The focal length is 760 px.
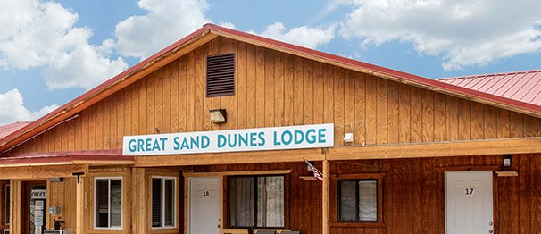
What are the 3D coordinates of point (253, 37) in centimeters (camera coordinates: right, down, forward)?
(-26, -123, 1171)

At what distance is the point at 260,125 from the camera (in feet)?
38.3

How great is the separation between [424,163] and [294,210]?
8.12ft

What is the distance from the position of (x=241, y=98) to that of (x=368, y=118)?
2153 millimetres

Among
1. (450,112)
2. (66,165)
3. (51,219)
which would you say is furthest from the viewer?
(51,219)

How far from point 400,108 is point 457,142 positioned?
0.97m

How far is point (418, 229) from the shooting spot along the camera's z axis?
478 inches

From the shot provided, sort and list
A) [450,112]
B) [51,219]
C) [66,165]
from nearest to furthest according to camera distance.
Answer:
[450,112] → [66,165] → [51,219]

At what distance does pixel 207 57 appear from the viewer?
1236cm

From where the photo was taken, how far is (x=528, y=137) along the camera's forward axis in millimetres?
9714

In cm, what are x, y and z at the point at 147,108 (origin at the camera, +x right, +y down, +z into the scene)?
(-208, -14, 1284)

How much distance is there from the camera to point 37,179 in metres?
14.2

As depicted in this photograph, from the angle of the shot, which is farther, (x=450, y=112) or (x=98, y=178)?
(x=98, y=178)

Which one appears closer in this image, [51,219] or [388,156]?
[388,156]

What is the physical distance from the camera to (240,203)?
547 inches

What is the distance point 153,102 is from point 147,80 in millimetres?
405

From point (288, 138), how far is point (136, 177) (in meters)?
3.45

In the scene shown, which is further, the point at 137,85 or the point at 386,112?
the point at 137,85

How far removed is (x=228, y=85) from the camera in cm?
1213

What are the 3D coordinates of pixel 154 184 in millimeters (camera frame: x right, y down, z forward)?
(-2088, 1217, 13725)

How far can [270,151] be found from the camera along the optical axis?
1148 cm

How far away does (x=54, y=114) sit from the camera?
1348 centimetres

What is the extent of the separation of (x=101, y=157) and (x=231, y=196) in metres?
2.89
